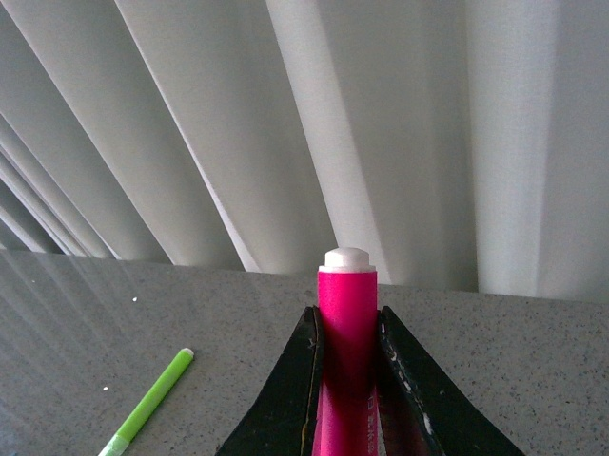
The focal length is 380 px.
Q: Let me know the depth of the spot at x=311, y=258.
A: ~49.1 cm
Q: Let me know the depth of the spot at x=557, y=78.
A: ~23.5 cm
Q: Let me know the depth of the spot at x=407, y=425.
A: ~6.6 cm
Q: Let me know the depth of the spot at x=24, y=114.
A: ~45.9 cm
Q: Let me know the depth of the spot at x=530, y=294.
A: ~35.3 cm
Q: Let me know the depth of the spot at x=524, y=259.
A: ~33.2 cm
